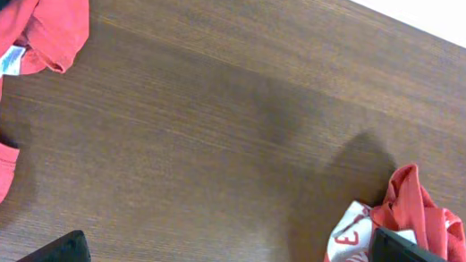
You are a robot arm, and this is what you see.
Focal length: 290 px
the orange-red cloth at pixel (408, 214) less than 13 cm from the end effector fingertips

no

the small white label at pixel (7, 65) less than 10 cm from the end effector fingertips

no

